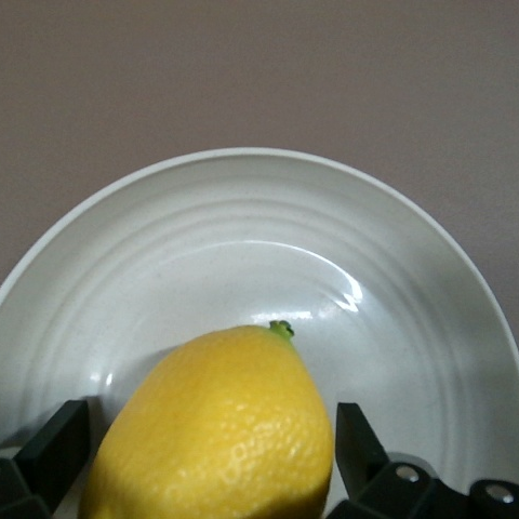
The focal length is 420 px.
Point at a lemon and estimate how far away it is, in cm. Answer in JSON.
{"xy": [215, 427], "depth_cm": 10.2}
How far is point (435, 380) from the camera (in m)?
0.167
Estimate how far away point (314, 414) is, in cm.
11.3
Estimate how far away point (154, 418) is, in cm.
10.8
